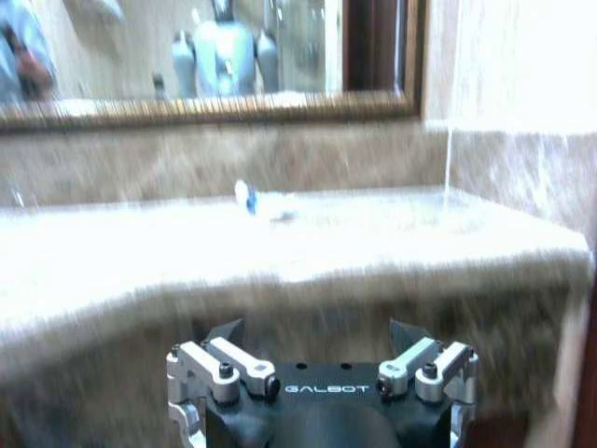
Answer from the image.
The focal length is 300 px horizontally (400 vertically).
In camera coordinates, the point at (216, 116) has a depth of 27.3 inches.
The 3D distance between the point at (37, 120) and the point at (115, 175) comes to 6.9 inches.
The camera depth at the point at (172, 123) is 27.3 inches.
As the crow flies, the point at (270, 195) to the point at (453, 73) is 19.8 inches.
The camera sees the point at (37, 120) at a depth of 26.2 inches.
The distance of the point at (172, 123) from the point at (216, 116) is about 4.1 inches.
